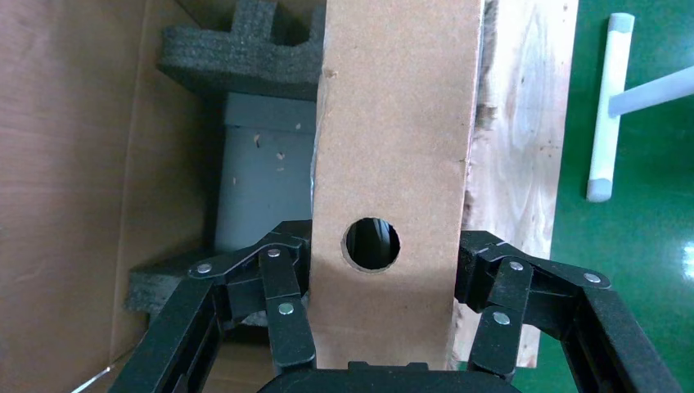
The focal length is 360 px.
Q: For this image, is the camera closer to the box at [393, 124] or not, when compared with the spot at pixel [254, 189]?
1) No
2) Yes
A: 2)
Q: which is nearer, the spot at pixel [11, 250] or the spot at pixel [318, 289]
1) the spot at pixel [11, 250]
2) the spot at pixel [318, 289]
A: 2)
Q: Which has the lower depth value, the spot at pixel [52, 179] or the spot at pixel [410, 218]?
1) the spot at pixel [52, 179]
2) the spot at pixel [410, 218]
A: 2)
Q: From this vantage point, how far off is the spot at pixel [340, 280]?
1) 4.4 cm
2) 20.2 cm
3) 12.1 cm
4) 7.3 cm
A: 3)
